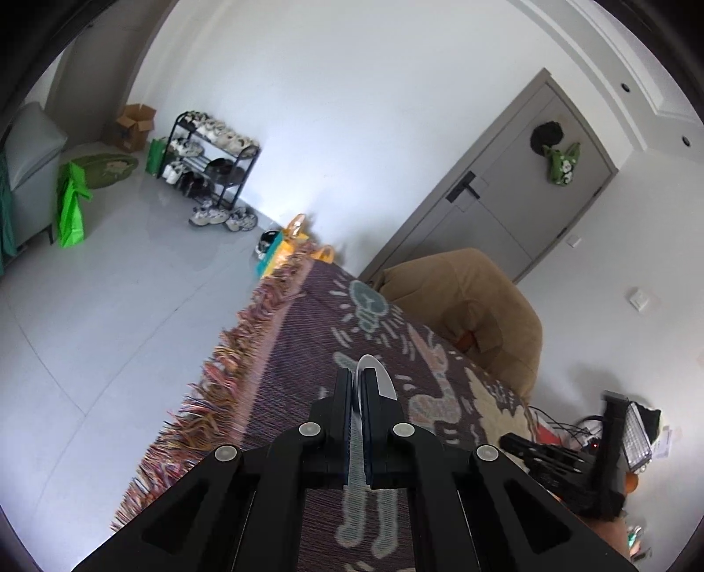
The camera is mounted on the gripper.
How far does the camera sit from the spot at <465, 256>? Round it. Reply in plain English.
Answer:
Roughly 28 inches.
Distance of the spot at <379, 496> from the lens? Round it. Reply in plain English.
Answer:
Somewhere near 9 inches.
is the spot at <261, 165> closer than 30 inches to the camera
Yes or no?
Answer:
no
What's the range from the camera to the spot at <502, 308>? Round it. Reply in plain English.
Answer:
It's about 28 inches away.
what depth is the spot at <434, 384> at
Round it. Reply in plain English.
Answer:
Around 16 inches.
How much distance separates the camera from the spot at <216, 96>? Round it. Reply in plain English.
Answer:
48 inches or so.
